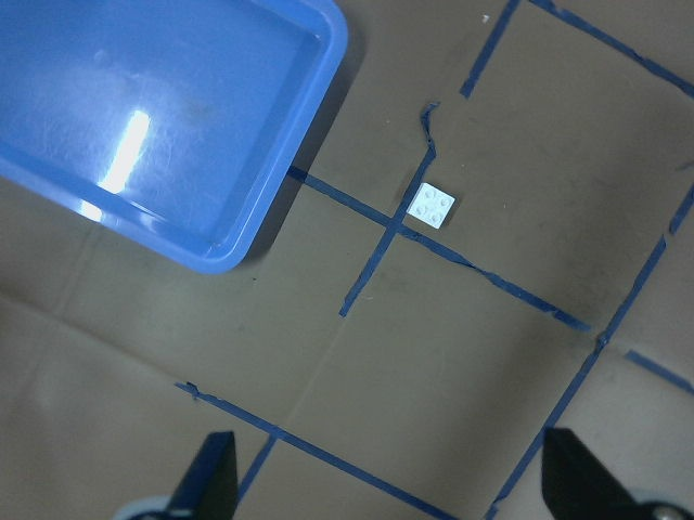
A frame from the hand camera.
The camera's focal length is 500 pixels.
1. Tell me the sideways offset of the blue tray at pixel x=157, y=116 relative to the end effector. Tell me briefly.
Close to 0.191 m to the left.
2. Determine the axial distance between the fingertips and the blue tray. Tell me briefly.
Still 0.322 m.
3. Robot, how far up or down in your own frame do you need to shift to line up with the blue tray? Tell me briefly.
0.163 m up in the tool frame.
